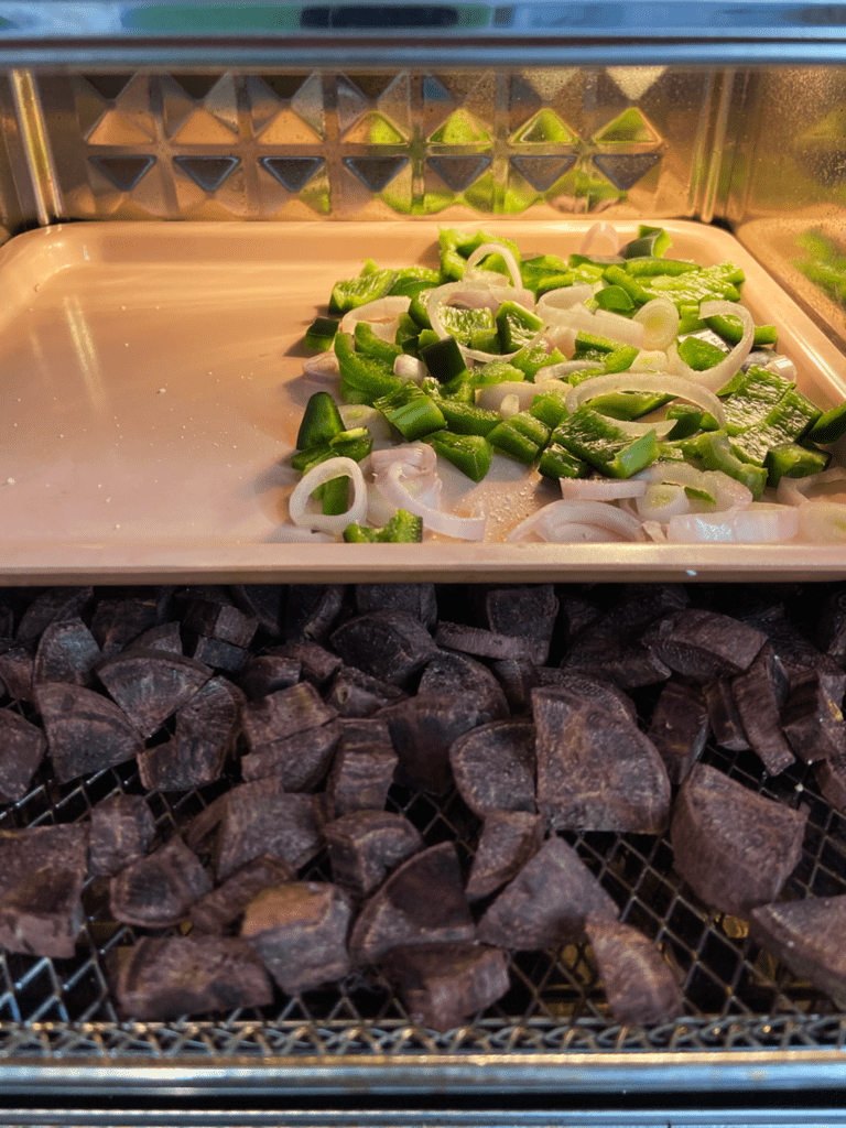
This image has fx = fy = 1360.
<question>Which one's nearer, the purple potato chunk at (734, 842) or the diced pepper piece at (605, 443)?</question>
<answer>The purple potato chunk.</answer>
<question>What's the as-the-crow-flies distance from the purple potato chunk at (734, 842) to the sliced onion at (647, 384)?</question>
<answer>About 17.5 cm.</answer>
<question>Along the viewing direction, how far away is the sliced onion at (647, 384)?</question>
<answer>About 46.3 cm.</answer>
<question>Please identify which of the point at (832, 819) and the point at (91, 245) is nearest the camera.</question>
<answer>The point at (832, 819).</answer>
<question>Give me the depth of the point at (75, 810).</question>
<answer>About 37.5 cm.</answer>
<question>Tell me the distance between the camera and the point at (442, 353).</question>
<answer>About 47.7 cm.</answer>
